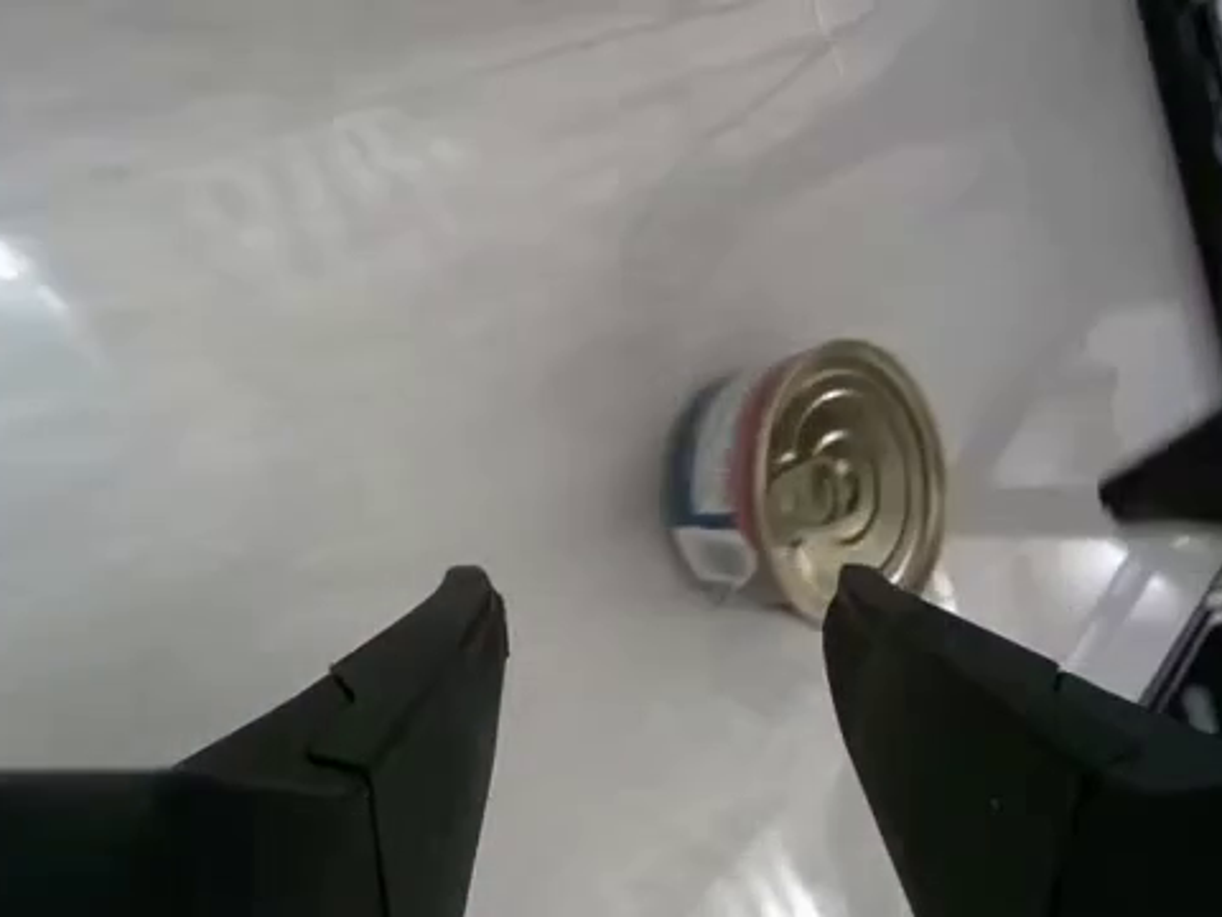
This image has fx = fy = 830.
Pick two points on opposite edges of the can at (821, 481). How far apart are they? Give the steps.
Real size ~ 9.2 cm
Opposite edges: (667, 532), (941, 443)
Size in the image = sqrt((941 - 667)**2 + (532 - 443)**2) = 288 px
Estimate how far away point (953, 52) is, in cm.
36.4
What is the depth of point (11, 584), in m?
0.159
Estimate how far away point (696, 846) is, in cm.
25.5
